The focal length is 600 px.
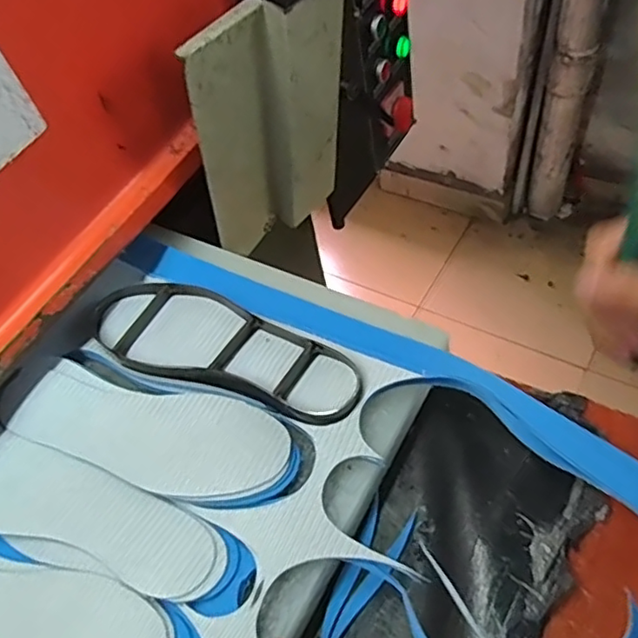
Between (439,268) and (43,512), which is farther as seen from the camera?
(439,268)

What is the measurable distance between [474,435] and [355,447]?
0.357 ft

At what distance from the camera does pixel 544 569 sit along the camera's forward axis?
42.9 cm

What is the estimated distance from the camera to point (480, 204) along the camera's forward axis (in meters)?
1.934

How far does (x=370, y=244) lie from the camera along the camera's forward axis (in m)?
1.994

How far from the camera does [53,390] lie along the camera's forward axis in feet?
1.749

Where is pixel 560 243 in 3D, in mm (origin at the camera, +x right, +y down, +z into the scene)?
(768, -240, 1896)

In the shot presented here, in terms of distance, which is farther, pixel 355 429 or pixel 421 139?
pixel 421 139

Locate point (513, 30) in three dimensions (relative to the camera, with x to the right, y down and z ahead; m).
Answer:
(0.482, -0.714, 1.475)

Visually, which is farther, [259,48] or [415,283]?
[415,283]

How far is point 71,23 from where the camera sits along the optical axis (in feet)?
1.545

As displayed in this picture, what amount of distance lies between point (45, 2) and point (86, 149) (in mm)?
116

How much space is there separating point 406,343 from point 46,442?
0.318 meters

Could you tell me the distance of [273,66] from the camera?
0.554m

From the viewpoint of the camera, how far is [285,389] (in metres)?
0.509

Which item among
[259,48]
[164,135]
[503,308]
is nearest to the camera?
[259,48]

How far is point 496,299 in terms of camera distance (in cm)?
180.9

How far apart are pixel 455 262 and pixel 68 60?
1.570 m

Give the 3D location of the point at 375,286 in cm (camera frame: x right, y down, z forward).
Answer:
(18.4, -10.7, 194.6)

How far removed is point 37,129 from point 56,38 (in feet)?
0.232

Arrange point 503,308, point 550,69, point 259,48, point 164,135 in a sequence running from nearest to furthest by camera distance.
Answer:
point 259,48, point 164,135, point 550,69, point 503,308

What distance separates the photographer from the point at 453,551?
460mm

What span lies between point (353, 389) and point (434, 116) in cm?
145.6
